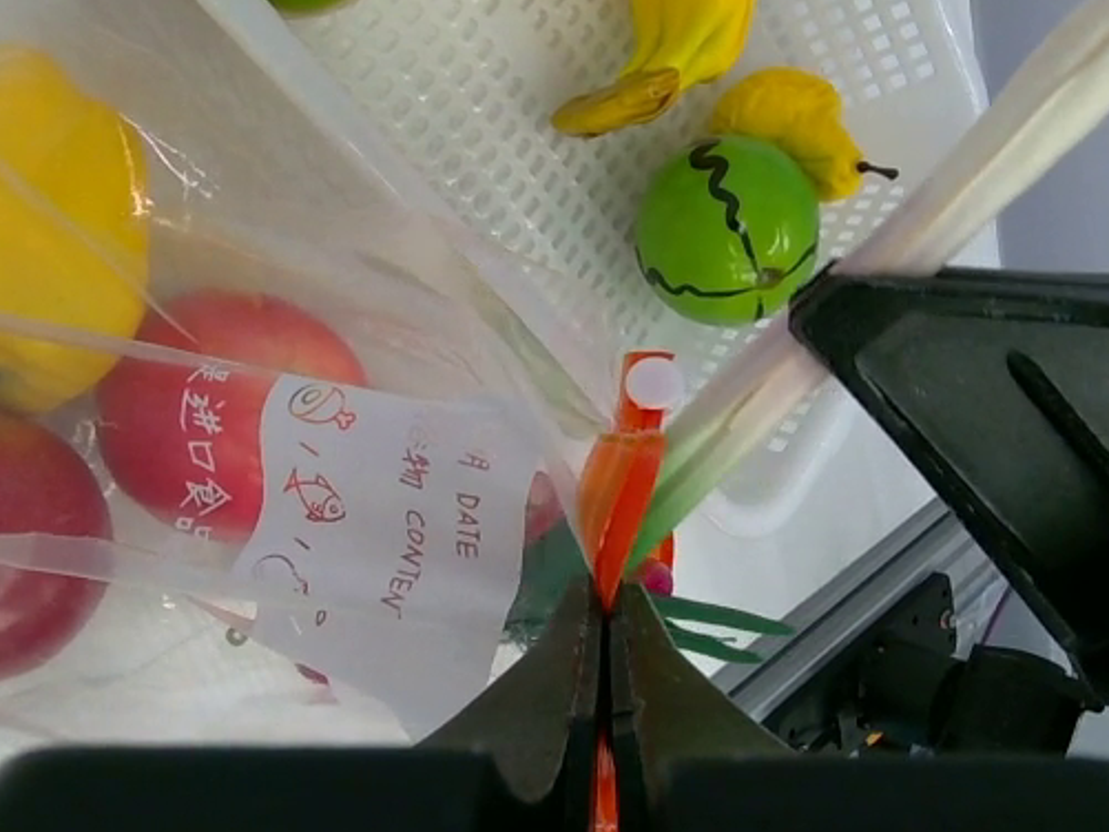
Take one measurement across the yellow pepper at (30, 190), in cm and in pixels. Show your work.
Physical size ~ 9.8 cm
Opposite edges: (30, 52), (30, 408)
Size in pixels = 408 - 52 = 356 px
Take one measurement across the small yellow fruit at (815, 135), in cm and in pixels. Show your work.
Physical size ~ 8.2 cm
Opposite edges: (736, 86), (879, 174)
Size in pixels = sqrt((879 - 736)**2 + (174 - 86)**2) = 168 px
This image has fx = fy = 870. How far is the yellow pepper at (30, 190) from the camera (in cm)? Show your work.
Depth = focal length * physical size / size in pixels = 870 * 9.8 / 356 = 23.9 cm
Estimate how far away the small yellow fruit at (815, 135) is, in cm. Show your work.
Depth = focal length * physical size / size in pixels = 870 * 8.2 / 168 = 42.5 cm
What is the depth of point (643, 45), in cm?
37.9
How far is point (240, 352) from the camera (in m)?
0.25
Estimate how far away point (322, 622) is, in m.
0.19
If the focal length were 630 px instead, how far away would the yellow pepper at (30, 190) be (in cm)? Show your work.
Depth = focal length * physical size / size in pixels = 630 * 9.8 / 356 = 17.3 cm
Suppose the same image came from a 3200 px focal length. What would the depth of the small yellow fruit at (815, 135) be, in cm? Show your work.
Depth = focal length * physical size / size in pixels = 3200 * 8.2 / 168 = 156.2 cm
